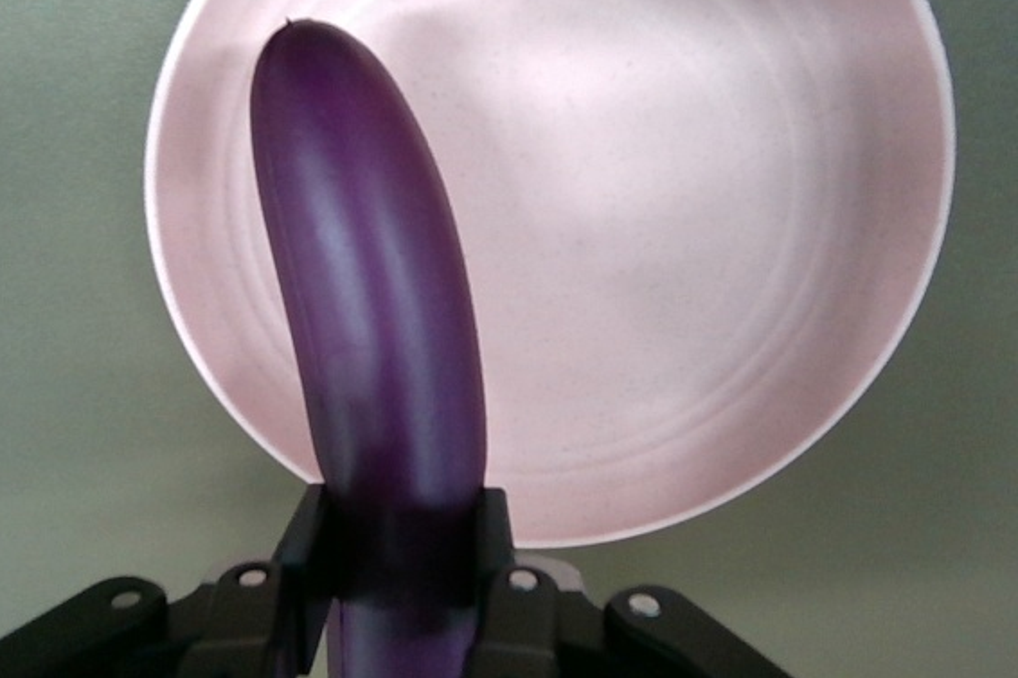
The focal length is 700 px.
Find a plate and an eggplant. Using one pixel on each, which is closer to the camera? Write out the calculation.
Plate: at (668, 62), depth ≈ 17.2 cm
Eggplant: at (353, 193), depth ≈ 12.4 cm
Comparison: 12.4 < 17.2
Closer to the camera: eggplant
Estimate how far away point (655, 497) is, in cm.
21.0
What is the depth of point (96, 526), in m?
0.253
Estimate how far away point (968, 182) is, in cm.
19.1
